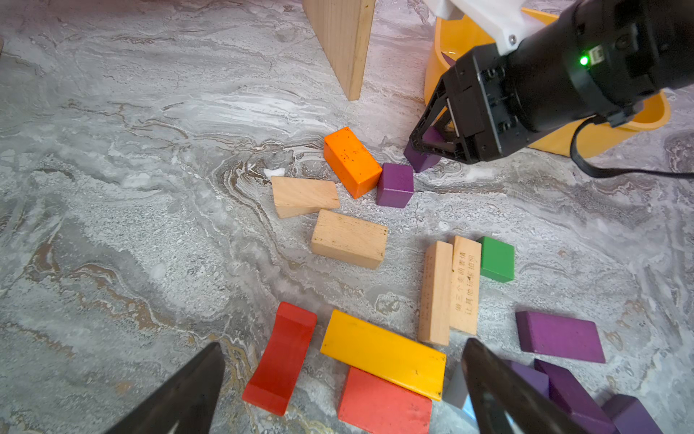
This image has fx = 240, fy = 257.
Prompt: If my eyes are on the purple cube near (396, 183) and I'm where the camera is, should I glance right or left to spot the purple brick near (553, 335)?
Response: right

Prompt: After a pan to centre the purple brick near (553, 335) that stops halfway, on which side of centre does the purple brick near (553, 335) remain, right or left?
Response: right

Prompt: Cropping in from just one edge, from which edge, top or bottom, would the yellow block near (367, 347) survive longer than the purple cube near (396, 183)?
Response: top

